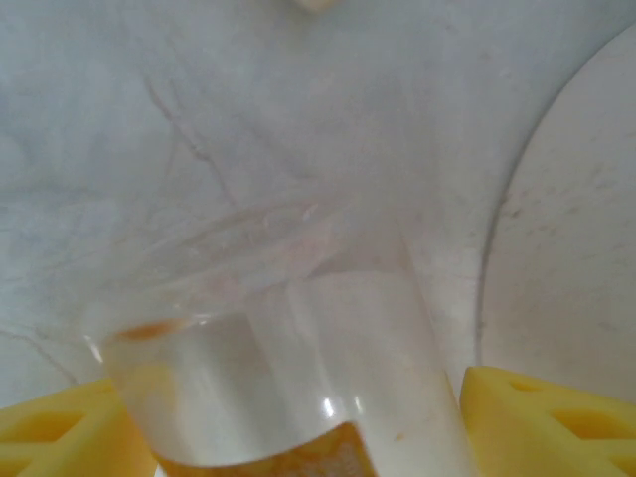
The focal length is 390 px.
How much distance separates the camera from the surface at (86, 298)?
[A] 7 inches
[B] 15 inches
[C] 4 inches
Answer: C
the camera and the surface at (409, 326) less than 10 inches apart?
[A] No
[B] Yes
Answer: B
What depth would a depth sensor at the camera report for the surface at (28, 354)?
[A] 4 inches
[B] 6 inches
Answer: A
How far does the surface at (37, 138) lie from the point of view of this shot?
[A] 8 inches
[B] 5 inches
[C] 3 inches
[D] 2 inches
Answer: C
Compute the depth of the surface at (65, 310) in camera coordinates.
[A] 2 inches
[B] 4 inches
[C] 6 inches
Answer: B
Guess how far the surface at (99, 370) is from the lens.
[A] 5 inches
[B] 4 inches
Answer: B
